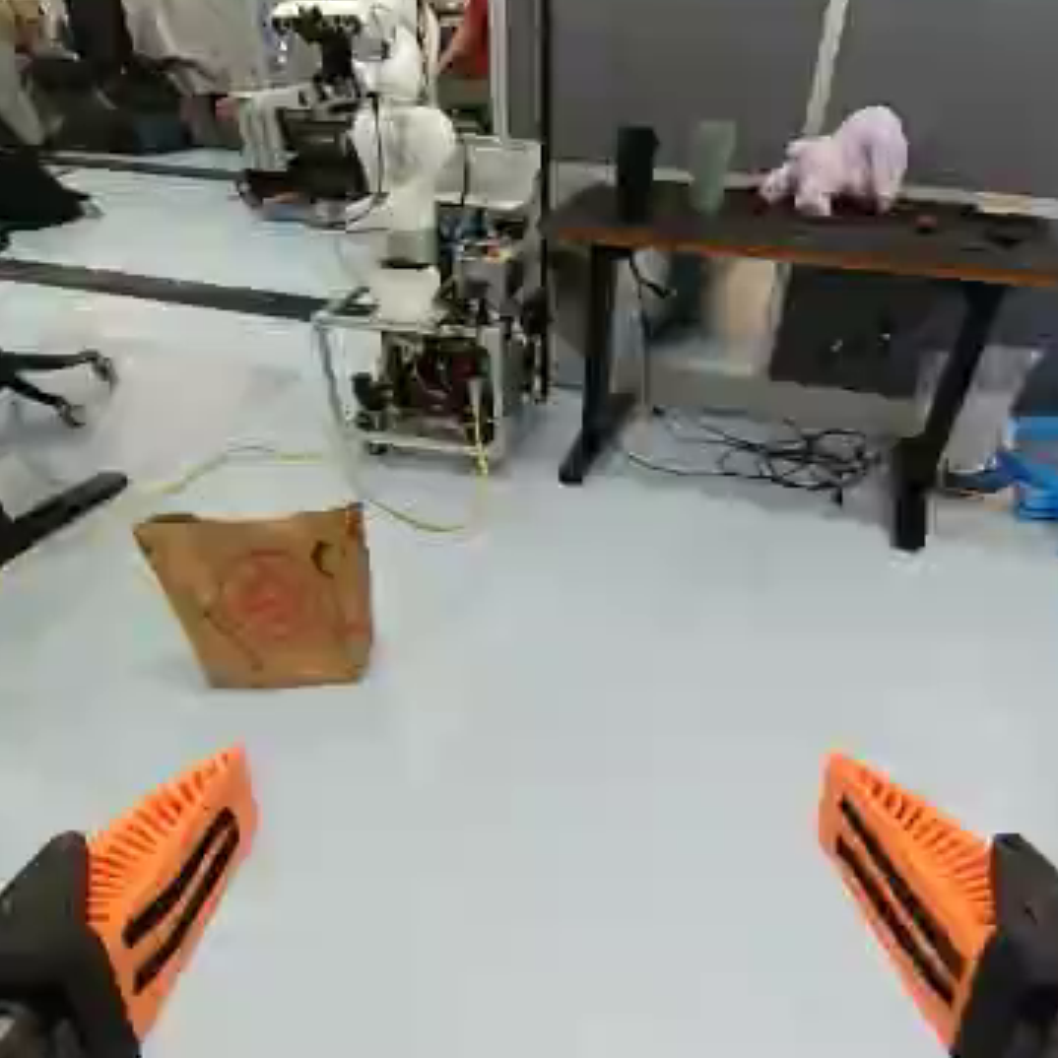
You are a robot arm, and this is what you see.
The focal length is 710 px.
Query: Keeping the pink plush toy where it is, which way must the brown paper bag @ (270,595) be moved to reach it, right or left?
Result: Right.
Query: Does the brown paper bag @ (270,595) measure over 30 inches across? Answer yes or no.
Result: No.
